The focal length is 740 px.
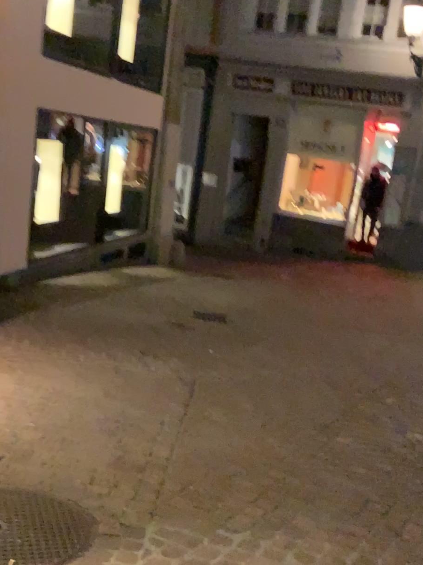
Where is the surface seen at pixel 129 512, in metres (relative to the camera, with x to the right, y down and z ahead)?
(-0.33, 0.92, 2.94)

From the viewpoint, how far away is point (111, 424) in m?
3.93

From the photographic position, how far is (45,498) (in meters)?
2.97

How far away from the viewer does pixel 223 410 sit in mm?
4357

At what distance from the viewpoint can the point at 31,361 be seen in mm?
4964

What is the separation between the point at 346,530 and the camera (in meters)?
2.83

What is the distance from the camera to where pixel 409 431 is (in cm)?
408

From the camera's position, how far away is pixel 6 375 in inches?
180

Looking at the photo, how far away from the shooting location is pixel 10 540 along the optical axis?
2593 millimetres

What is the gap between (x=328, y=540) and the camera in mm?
2735
